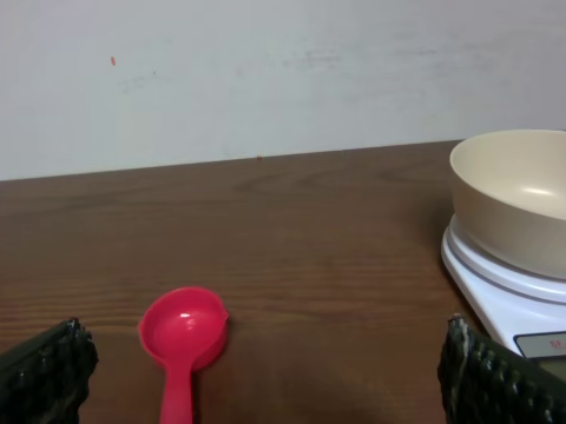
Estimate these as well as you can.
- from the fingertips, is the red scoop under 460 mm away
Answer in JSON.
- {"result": true}
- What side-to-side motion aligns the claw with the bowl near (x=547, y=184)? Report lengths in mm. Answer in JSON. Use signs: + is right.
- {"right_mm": 264}
